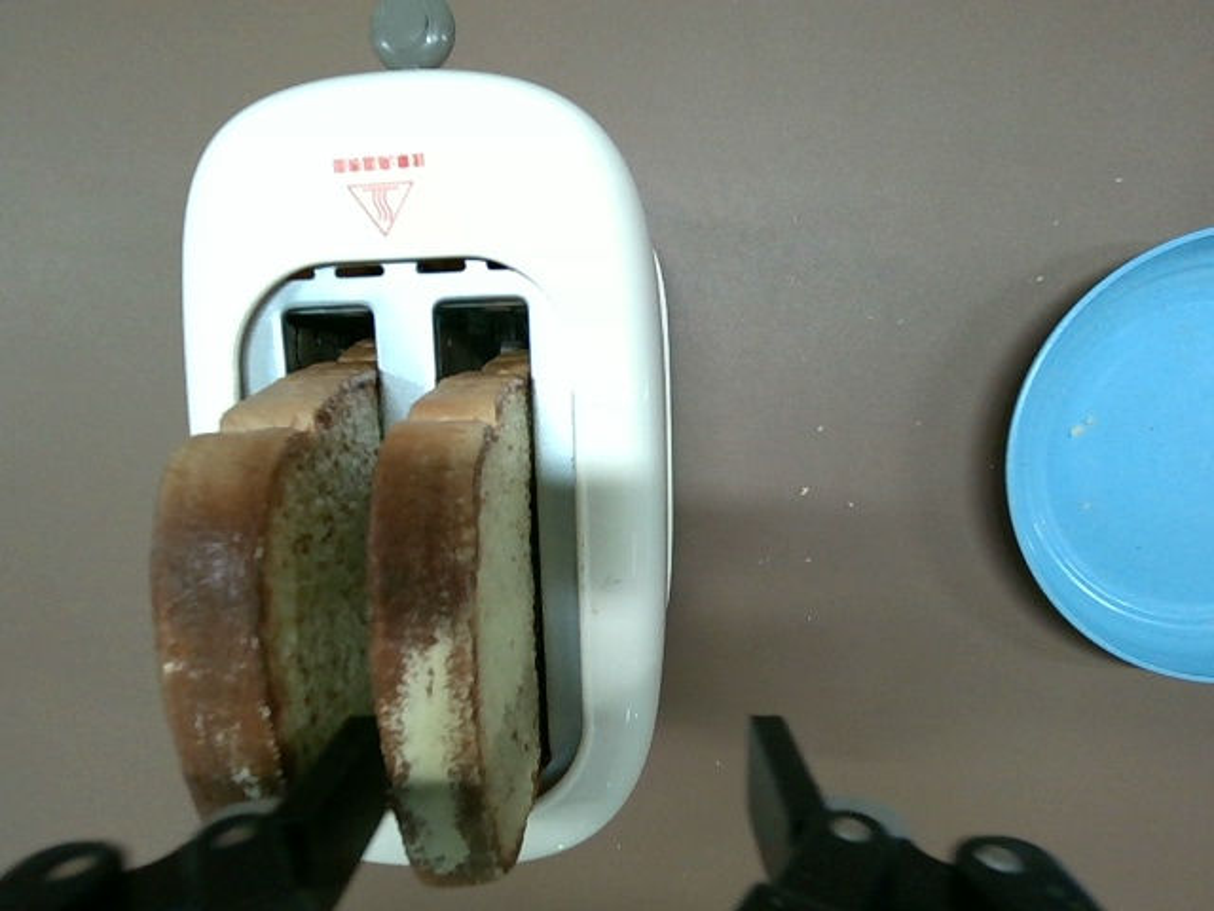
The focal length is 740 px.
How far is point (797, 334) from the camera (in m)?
0.341
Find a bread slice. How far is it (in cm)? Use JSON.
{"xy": [452, 583], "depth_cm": 12.4}
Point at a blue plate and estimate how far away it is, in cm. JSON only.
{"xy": [1110, 445], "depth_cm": 33.0}
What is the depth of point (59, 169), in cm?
35.5
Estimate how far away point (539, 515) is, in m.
0.197
